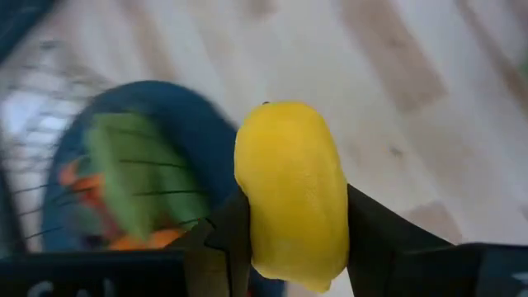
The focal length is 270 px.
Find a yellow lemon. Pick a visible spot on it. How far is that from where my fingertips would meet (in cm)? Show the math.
Where the fingertips would meet: at (291, 198), depth: about 11.0 cm
Yellow lemon: at (289, 172), depth: about 8.3 cm
Forward = object depth - fingertip depth = 8.3 - 11.0 = -2.7 cm
Right of the fingertips: about -0.3 cm
Down from the fingertips: about -1.3 cm
Distance = sqrt(forward^2 + right^2 + down^2) = sqrt((-2.7)^2 + (-0.3)^2 + (-1.3)^2) = 3.0 cm
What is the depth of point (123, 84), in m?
0.339
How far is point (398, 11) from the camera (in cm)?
22.6
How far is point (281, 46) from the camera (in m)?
0.264
